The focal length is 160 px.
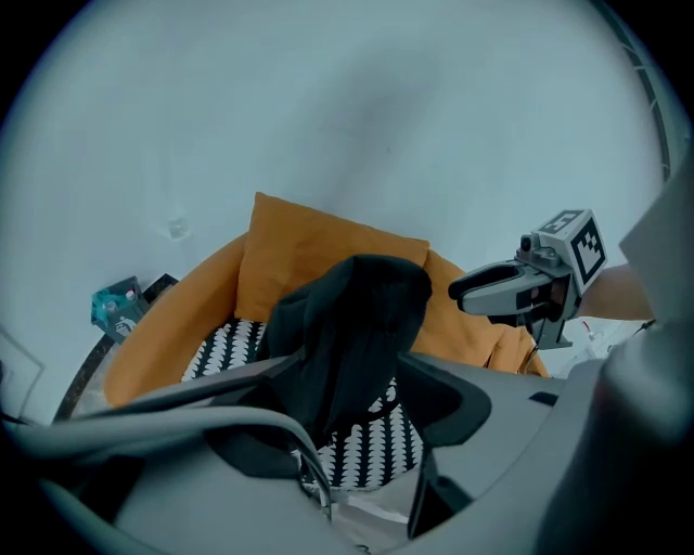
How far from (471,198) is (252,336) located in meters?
0.798

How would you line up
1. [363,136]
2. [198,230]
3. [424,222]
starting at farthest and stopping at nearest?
[198,230] → [424,222] → [363,136]

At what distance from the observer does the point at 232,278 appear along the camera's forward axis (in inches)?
16.02

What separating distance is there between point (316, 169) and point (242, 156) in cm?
26.7

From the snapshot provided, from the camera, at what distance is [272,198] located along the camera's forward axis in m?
0.398

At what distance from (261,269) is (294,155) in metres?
0.357

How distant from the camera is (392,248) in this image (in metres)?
0.422

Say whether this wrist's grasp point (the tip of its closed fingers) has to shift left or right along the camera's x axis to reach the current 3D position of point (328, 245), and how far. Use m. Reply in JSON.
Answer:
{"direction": "left", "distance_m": 0.056}

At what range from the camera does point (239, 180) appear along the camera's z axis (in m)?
0.461

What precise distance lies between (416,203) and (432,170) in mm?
110

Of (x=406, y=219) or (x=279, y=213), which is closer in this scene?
(x=279, y=213)

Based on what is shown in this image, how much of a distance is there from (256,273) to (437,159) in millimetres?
604

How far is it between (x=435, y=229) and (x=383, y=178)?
233 millimetres

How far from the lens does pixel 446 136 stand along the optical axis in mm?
346

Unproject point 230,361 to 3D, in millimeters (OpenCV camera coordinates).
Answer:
(-302, 219, 341)

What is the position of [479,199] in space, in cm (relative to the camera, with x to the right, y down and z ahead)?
(43.5, -25.3, 42.4)

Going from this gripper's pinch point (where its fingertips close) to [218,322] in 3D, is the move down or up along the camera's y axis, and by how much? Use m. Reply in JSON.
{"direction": "down", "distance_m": 0.080}

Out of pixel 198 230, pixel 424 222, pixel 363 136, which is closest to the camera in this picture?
pixel 363 136

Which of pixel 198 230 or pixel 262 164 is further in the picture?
pixel 198 230

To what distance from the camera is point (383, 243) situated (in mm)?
420

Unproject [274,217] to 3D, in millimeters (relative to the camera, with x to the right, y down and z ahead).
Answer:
(-187, -153, 387)

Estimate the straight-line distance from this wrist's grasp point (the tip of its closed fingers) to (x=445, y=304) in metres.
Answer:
0.444

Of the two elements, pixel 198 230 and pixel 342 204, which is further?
pixel 198 230

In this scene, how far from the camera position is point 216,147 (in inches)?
15.33

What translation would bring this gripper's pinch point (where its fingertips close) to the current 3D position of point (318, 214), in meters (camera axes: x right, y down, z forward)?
(-0.085, -0.217, 0.298)

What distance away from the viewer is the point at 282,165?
1.431ft

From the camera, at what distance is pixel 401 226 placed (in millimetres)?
497
